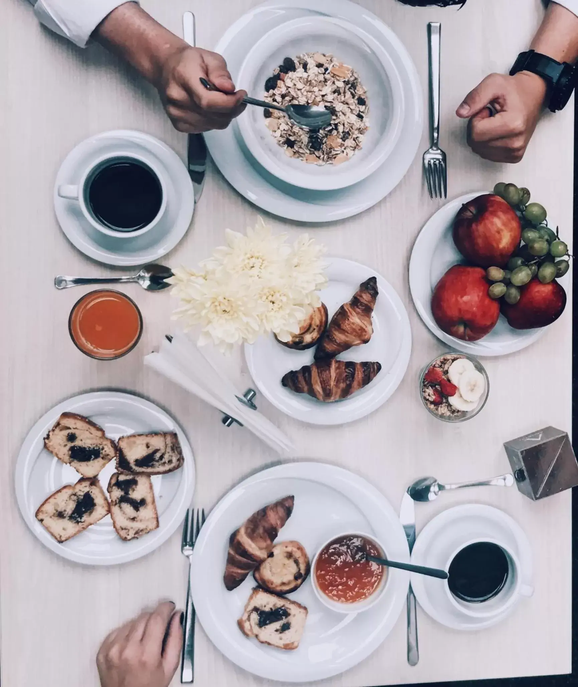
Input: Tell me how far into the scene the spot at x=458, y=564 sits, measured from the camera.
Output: The depth is 99.3 cm.
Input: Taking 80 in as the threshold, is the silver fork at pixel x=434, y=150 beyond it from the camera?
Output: no
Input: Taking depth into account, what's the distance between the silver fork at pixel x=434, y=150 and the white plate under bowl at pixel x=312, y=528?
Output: They're about 47.2 cm apart.
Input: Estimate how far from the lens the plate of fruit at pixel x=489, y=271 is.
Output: Around 94.8 cm.
